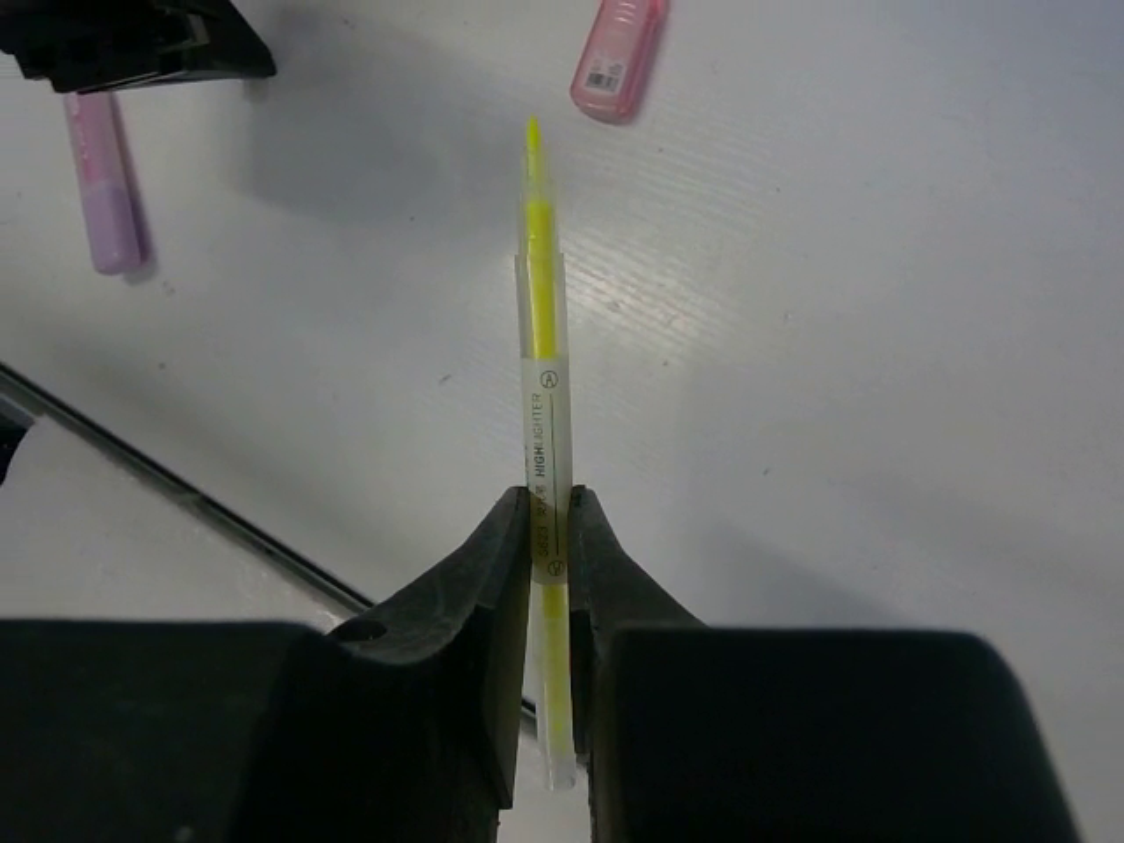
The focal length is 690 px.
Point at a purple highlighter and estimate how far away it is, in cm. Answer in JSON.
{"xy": [108, 202], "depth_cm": 34.4}
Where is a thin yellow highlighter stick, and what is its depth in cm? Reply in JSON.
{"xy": [540, 273], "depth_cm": 13.8}
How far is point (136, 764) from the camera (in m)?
0.030
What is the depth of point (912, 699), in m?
0.032
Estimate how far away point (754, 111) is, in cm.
27.7
